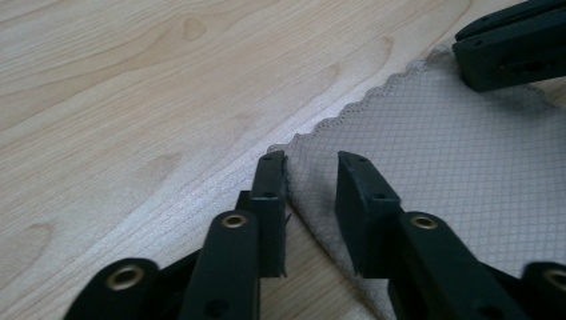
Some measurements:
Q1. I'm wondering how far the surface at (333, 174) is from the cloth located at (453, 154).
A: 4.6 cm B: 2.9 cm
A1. A: 4.6 cm

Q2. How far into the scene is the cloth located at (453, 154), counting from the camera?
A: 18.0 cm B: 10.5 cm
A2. B: 10.5 cm

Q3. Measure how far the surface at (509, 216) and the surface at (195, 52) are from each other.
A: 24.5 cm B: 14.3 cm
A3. B: 14.3 cm

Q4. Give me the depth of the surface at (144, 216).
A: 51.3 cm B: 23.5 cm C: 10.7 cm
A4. C: 10.7 cm

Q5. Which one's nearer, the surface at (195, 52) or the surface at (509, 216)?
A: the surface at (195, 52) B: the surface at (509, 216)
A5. B: the surface at (509, 216)

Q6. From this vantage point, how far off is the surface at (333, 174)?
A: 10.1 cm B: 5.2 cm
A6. A: 10.1 cm

